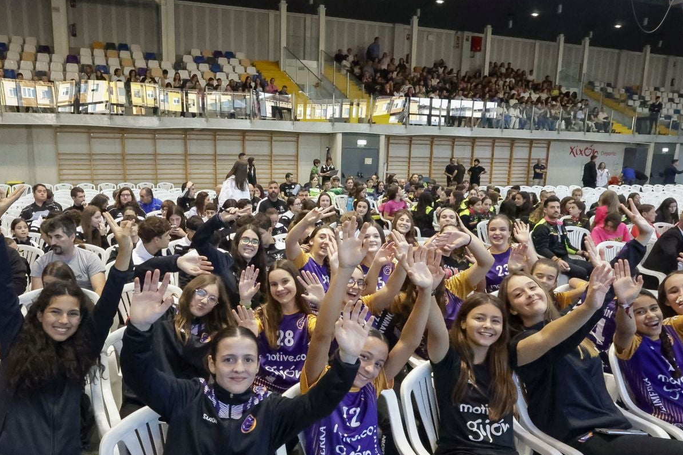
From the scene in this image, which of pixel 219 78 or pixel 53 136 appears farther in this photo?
pixel 219 78

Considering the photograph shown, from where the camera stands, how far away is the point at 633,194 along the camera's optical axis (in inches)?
459

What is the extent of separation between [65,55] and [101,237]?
1289 centimetres

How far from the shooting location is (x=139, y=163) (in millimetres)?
15342

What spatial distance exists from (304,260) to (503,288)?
1.43 meters

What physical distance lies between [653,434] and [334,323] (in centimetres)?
151

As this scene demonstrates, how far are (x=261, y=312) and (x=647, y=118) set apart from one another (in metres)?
22.2

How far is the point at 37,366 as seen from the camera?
1884 millimetres

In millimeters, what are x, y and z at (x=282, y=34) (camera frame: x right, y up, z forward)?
(-2252, 7032, 19185)

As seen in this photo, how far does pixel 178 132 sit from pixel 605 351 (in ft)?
47.6

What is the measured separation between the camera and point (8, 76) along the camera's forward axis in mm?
12759

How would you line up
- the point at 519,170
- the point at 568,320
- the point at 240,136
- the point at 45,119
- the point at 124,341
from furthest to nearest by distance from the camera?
the point at 519,170 > the point at 240,136 > the point at 45,119 > the point at 568,320 > the point at 124,341

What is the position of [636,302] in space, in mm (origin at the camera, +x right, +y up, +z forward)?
(1419, -375, 2705)

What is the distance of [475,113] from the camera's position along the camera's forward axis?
17790 millimetres

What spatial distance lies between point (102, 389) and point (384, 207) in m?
6.47

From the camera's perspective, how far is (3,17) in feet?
51.1

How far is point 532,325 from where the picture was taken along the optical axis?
250cm

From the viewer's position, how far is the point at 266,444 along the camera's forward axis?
1812 mm

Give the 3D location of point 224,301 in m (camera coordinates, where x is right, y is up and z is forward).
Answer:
(-0.63, -0.40, 2.65)

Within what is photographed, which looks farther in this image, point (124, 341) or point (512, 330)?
point (512, 330)

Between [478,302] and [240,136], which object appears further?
[240,136]

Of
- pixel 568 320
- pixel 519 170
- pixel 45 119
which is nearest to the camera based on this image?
pixel 568 320

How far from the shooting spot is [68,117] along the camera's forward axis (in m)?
12.7
